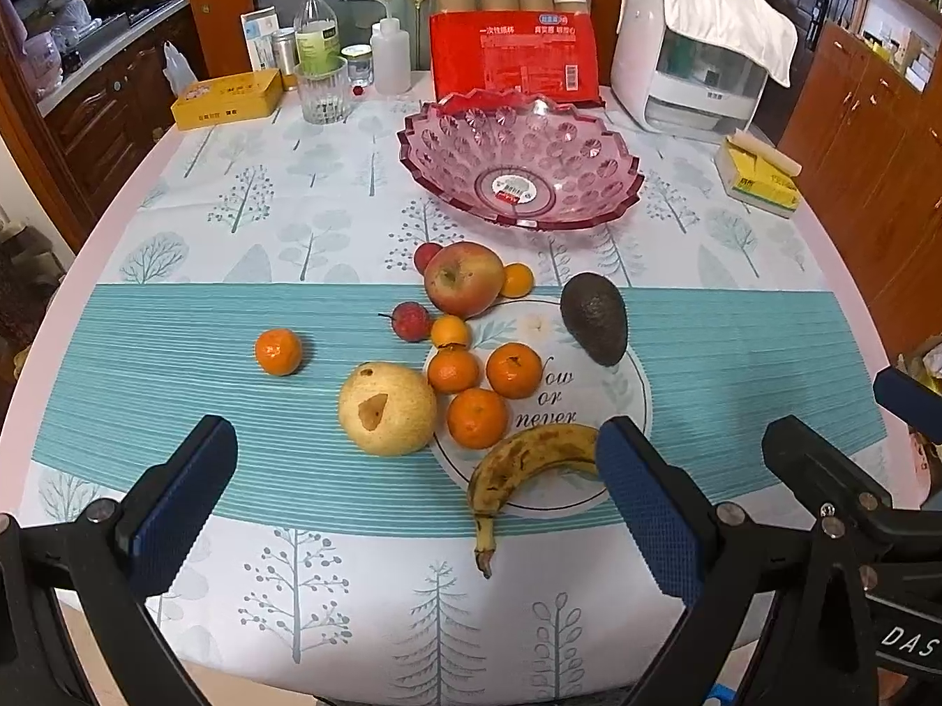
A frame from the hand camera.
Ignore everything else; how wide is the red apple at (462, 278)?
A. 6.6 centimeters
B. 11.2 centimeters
A

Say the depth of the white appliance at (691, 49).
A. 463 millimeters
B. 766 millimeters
A

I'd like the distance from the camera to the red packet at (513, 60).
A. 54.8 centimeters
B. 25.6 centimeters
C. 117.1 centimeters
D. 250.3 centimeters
A

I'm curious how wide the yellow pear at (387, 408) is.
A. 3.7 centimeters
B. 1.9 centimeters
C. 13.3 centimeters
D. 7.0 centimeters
D

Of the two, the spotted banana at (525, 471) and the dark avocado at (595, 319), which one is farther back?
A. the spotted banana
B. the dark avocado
B

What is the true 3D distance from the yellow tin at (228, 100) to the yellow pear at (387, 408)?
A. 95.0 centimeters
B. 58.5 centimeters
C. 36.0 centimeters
B

